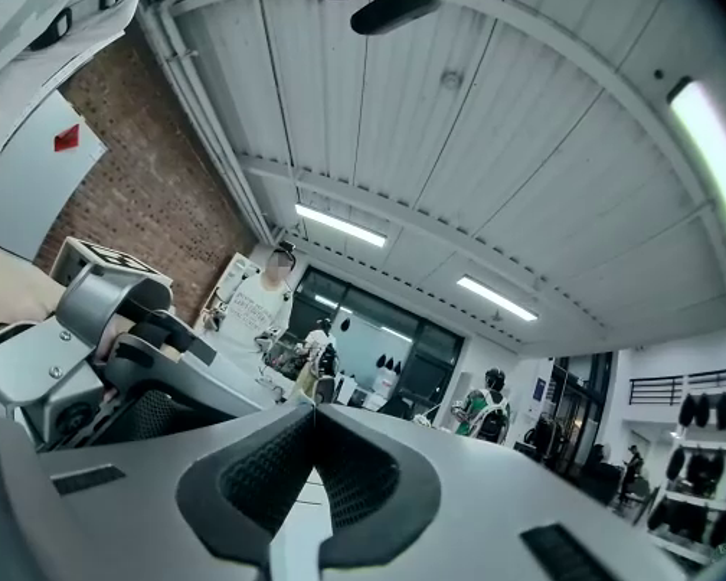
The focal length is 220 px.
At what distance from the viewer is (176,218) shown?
191.0 centimetres

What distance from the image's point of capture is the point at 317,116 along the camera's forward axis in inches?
64.63

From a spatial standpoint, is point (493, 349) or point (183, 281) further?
point (493, 349)

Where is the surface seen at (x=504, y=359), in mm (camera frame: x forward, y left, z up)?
(3899, -2782, -1291)

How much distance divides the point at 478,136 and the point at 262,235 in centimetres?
341.3

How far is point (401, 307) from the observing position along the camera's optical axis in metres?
4.294

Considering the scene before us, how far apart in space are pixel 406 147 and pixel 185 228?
264.6 centimetres

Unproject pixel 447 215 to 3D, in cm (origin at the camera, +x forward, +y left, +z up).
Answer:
(222.2, -89.4, 77.3)

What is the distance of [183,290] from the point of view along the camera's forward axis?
2424 millimetres

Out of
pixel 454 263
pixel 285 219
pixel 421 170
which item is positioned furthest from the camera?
pixel 285 219

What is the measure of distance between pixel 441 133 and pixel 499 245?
4.471 ft

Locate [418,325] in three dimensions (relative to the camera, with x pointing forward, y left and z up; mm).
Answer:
(4245, -1085, -664)

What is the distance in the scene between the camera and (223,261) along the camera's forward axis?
122.79 inches

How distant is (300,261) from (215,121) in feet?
9.315

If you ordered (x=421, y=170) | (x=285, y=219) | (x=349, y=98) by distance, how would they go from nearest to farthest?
(x=349, y=98) < (x=421, y=170) < (x=285, y=219)

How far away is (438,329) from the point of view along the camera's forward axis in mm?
4260

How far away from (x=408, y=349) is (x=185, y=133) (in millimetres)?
4658

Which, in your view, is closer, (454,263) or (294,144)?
(294,144)

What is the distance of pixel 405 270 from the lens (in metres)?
3.624

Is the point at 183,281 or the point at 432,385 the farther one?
the point at 432,385

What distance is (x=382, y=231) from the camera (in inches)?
115.26

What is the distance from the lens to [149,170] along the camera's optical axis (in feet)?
4.373

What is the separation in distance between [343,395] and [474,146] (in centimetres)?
321.4
